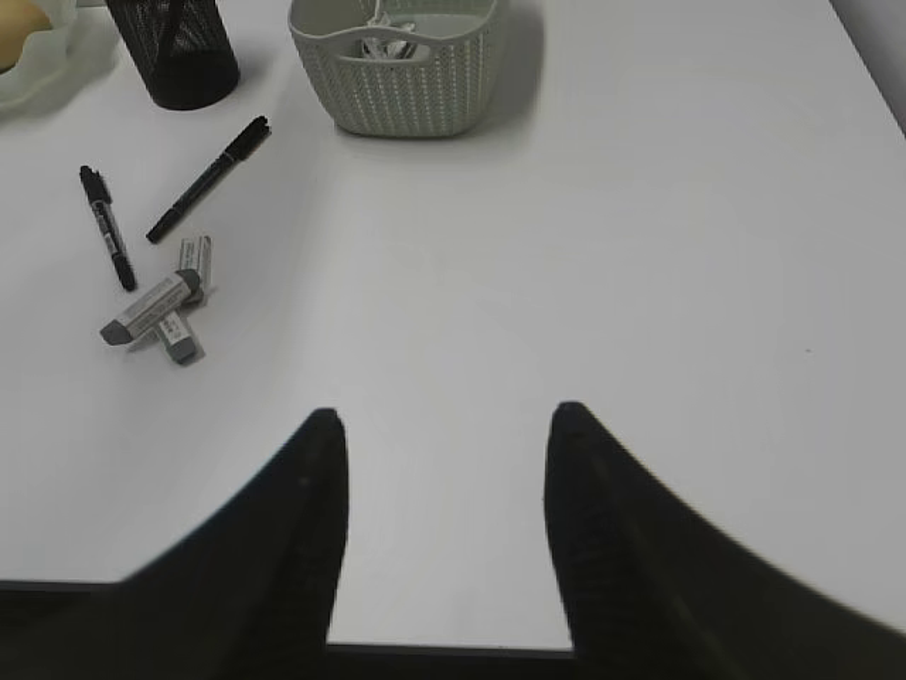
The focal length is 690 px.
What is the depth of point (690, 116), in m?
0.53
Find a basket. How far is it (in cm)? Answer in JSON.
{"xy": [404, 78], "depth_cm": 48.0}
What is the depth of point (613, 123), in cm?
53.1
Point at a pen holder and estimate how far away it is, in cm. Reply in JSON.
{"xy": [177, 58], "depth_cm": 55.3}
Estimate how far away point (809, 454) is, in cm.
35.8
